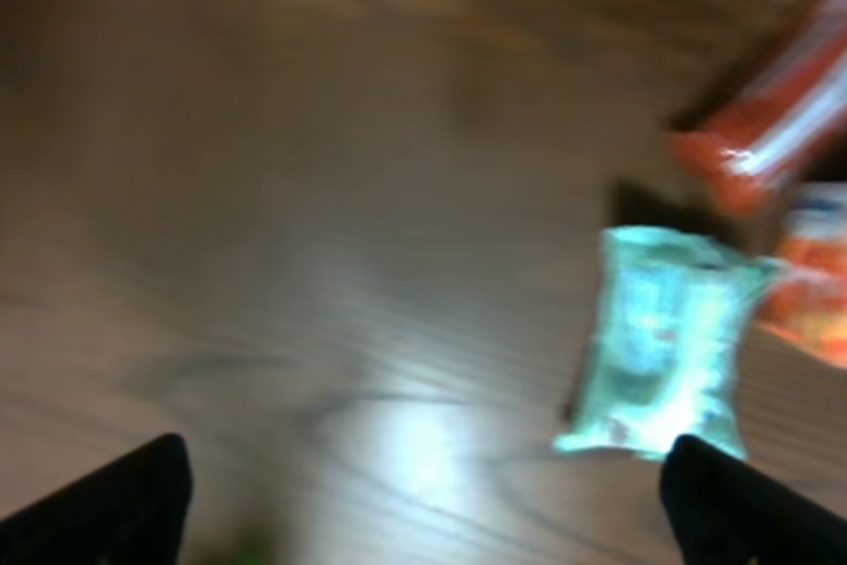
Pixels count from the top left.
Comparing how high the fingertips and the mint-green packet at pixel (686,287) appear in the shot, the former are lower.
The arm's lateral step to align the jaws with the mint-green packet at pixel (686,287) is 11 cm right.
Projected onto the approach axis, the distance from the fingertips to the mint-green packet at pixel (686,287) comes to 12 cm.
